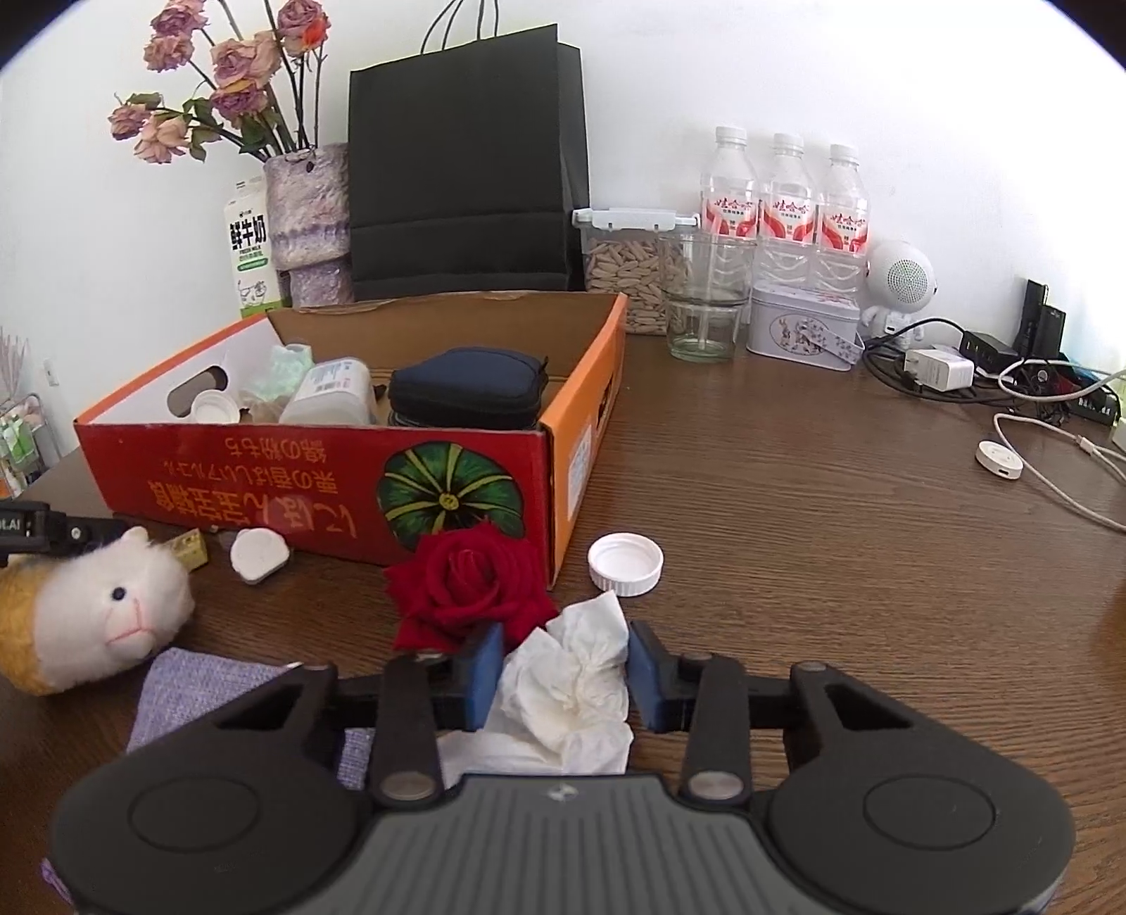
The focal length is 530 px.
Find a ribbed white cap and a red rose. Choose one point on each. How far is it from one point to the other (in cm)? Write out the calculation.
Ribbed white cap: pixel (627, 564), depth ≈ 21.1 cm
Red rose: pixel (463, 579), depth ≈ 15.0 cm
Difference across the image ≈ 5.5 cm
Depth difference = 21.1 − 15.0 = 6.1 cm
Total distance = √(difference across the image² + depth difference²) = √(5.5² + 6.1²) = 8.2 cm
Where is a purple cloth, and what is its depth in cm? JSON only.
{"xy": [185, 684], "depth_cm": 14.4}
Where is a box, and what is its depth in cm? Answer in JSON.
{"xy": [619, 239], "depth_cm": 45.3}
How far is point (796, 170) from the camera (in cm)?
42.5
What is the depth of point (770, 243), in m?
0.465
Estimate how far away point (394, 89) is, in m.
0.404
